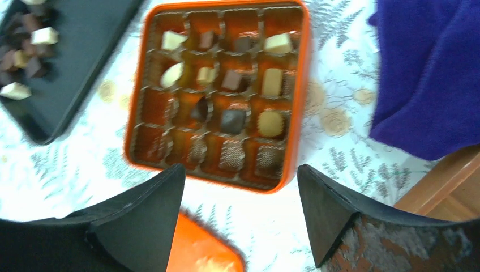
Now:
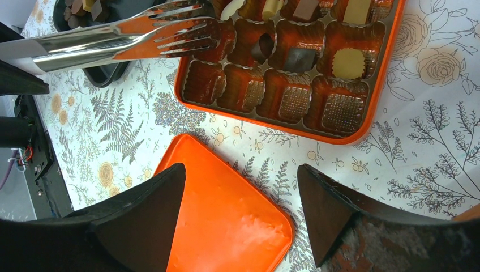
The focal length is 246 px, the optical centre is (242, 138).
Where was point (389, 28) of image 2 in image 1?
[293, 103]
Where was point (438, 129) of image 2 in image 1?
[340, 170]
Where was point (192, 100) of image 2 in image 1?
[142, 159]
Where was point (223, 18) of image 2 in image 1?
[163, 84]
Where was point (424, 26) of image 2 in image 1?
[322, 92]
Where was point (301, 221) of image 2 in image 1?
[248, 257]
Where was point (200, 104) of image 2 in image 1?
[149, 164]
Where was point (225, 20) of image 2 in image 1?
[165, 88]
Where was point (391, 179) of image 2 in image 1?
hidden
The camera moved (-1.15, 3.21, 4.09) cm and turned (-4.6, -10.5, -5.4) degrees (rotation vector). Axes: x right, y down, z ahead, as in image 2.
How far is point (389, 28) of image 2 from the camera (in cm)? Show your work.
Same point in image 1: (293, 103)
Lens distortion: small
With the camera's turn undone = (293, 103) rotated by (4.6, 10.5, 5.4) degrees = (348, 87)
Disparity in y = 87 − 28 = 59 px
Pixels from centre = 87 − 138 = -51 px
Depth = (focal length × move down − pixels from centre × move ahead) ÷ disparity = (246 × 3.21 − (-51) × 4.09) ÷ 59 = (789.66 − (-208.59)) ÷ 59 = 998.25 ÷ 59 = 16.9 cm
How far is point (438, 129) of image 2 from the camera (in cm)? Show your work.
Same point in image 1: (340, 170)
Lens distortion: small
With the camera's turn undone = (340, 170) rotated by (4.6, 10.5, 5.4) degrees = (393, 164)
Disparity in x = 393 − 438 = -45 px
Pixels from centre = 393 − 242 = 151 px
Depth = (focal length × move right − pixels from centre × move ahead) ÷ disparity = (246 × (-1.15) − 151 × 4.09) ÷ (-45) = (-282.9 − 617.59) ÷ (-45) = -900.49 ÷ (-45) = 20.0 cm
